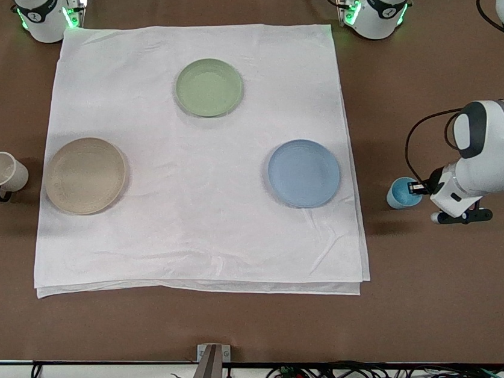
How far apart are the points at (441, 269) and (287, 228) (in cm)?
40.5
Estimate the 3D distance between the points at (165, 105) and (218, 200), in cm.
33.3
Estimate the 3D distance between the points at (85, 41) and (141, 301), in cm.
82.4
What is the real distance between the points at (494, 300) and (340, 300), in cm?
38.3
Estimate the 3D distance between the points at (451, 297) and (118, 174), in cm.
92.3
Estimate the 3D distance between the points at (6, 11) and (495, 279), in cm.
166.1
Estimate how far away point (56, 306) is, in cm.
100.9
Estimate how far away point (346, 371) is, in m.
0.955
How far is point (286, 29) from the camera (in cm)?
128.9
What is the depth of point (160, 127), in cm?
116.6
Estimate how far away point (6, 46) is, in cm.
128.7
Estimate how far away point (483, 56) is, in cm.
125.4
